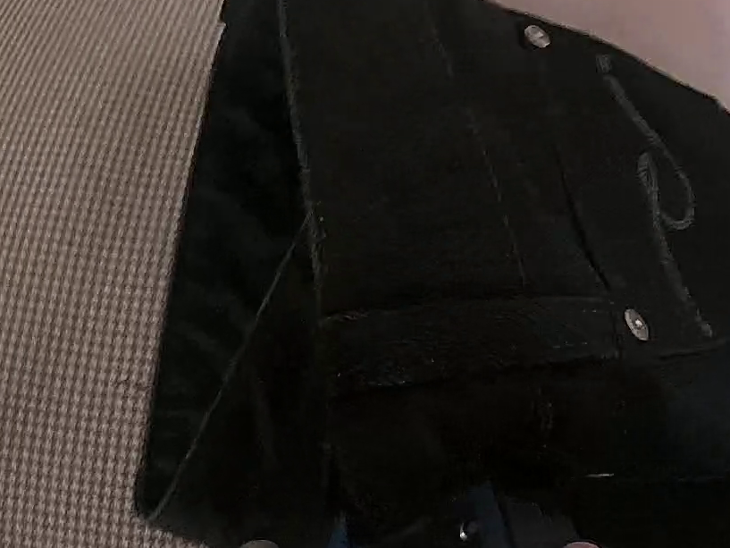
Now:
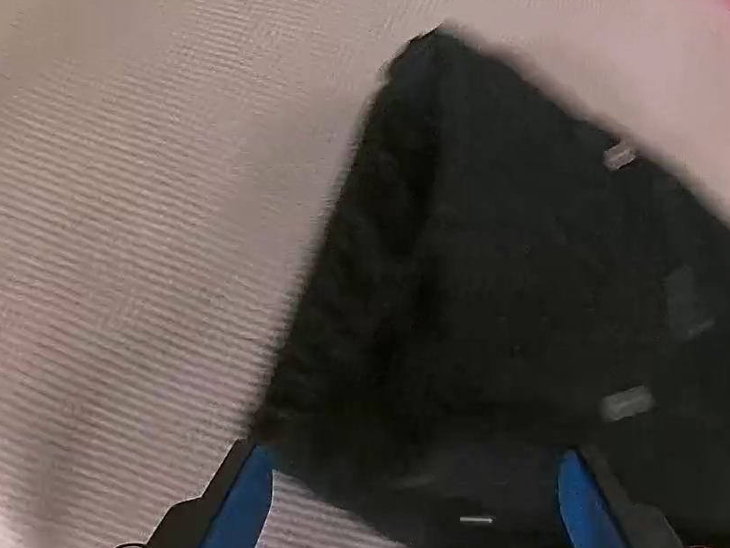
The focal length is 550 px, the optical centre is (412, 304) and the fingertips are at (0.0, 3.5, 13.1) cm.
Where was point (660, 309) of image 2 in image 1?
[631, 207]
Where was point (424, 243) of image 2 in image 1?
[304, 201]
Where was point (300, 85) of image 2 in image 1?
[124, 71]
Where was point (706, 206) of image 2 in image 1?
[649, 78]
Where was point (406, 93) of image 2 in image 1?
[246, 26]
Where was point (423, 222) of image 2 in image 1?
[297, 174]
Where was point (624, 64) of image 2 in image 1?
out of view
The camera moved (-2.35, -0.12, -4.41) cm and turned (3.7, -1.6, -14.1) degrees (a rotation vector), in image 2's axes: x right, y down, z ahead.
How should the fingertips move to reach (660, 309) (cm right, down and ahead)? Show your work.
Match in image 1: (631, 207)
Lens distortion: too large to triangulate
Depth ≈ 23.4 cm
Right of the camera ≈ 11.4 cm
Down from the camera ≈ 0.2 cm
Offset = (right, down, depth) - fingertips = (11.4, 0.2, 23.4) - (0.0, 3.5, 13.1) = (11.4, -3.3, 10.3) cm
Would closing now pinch that exact spot? no
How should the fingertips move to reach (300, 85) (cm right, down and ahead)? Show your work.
Match in image 1: (124, 71)
Lens distortion: too large to triangulate
Depth ≈ 19.0 cm
Right of the camera ≈ -4.2 cm
Down from the camera ≈ -8.1 cm
Offset = (right, down, depth) - fingertips = (-4.2, -8.1, 19.0) - (0.0, 3.5, 13.1) = (-4.2, -11.6, 5.9) cm
Would closing now pinch that exact spot? no
